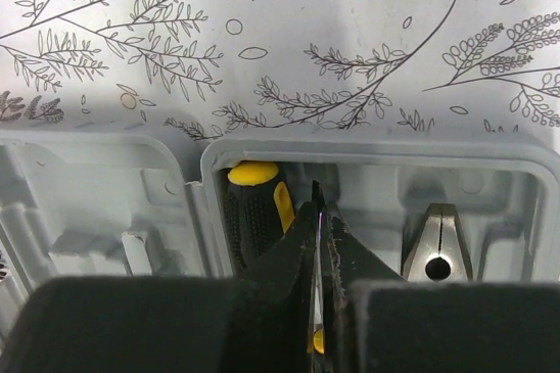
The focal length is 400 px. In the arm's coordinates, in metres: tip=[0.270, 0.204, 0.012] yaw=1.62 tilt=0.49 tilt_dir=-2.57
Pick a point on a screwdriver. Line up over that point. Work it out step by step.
Screwdriver: pixel (259, 208)
Going straight down, the gripper lands at: (326, 200)
Gap right in the picture ≈ -0.021 m
Gap up in the picture ≈ 0.004 m
Picture right, in the arm's axes = (cos(yaw), sin(yaw)) = (cos(1.62), sin(1.62)) = (-0.049, 0.999)
Picture up, in the arm's axes = (-sin(yaw), cos(yaw)) = (-0.999, -0.049)
Move = gap right × picture right + gap up × picture up = -0.021 × (-0.049, 0.999) + 0.004 × (-0.999, -0.049) = (-0.003, -0.021) m
New position = tip + move = (0.270, 0.204) + (-0.003, -0.021) = (0.267, 0.183) m
Distance to move = √((-0.003)² + (-0.021)²) = 0.021 m
Lined up before the move (within 0.02 m)? 0.021 ≥ 0.02, so no
